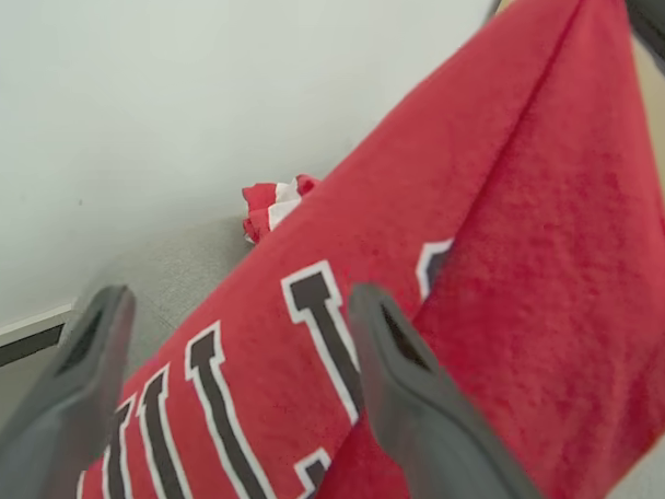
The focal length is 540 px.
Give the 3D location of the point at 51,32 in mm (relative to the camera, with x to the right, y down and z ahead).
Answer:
(-315, -249, 559)

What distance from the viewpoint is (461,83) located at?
0.13 metres

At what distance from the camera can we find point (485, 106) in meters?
0.13

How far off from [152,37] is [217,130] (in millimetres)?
229

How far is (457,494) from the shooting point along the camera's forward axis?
69 millimetres

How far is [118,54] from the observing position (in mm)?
652

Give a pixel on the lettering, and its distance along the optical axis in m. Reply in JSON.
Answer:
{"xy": [232, 436], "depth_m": 0.125}

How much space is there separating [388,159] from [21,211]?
0.65m

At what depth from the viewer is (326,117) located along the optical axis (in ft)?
3.88

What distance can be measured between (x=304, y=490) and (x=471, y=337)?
52 millimetres

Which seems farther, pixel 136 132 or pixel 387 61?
pixel 387 61

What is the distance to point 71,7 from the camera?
0.56 m

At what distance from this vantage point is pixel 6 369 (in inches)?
29.07

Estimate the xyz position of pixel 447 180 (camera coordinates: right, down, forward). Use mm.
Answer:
(25, -16, 127)

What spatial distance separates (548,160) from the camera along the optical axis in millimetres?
128

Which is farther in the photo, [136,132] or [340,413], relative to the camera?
[136,132]

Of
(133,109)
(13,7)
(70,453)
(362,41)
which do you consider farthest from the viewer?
(362,41)

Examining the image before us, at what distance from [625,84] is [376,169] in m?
0.06
